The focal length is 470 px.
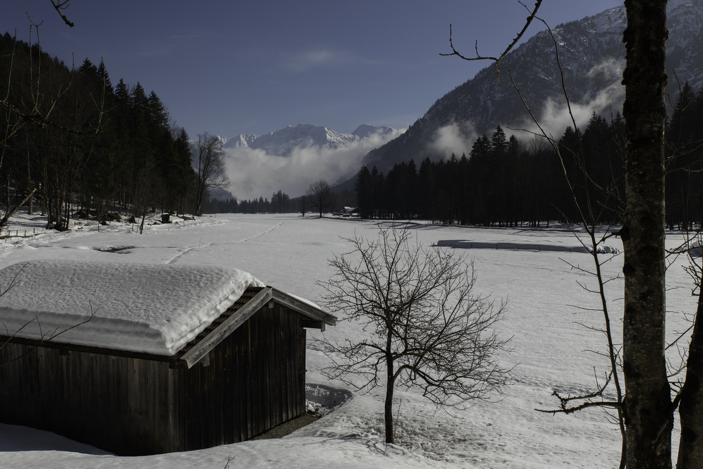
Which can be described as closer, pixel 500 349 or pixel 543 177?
pixel 500 349

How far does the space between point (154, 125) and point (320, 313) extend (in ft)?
196

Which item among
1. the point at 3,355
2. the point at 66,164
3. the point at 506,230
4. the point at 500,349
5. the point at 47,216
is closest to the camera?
the point at 3,355

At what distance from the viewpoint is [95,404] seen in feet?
26.8

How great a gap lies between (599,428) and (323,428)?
18.6 feet

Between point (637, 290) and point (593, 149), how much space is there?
64.5m

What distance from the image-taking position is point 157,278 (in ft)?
28.7

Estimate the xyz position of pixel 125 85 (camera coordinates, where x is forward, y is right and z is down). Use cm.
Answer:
(6049, -2810, -1849)

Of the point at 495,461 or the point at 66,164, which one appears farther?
the point at 66,164

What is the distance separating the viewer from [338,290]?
2047 centimetres

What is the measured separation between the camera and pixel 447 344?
8.64 metres

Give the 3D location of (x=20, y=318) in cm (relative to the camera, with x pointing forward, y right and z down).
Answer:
(817, -560, 145)

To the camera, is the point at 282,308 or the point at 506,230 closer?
the point at 282,308

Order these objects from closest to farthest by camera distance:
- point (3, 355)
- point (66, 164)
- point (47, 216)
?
point (3, 355) < point (66, 164) < point (47, 216)

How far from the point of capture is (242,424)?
9142 millimetres

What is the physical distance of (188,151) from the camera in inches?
2705

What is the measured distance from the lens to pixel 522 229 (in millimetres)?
59713

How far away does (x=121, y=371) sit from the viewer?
8017mm

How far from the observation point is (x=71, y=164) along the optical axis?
30273 mm

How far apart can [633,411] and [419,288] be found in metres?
6.76

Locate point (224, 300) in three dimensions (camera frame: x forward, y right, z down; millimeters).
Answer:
(8418, -2254, 1181)

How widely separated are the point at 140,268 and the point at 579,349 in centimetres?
1234

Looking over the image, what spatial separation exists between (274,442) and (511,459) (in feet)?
13.5
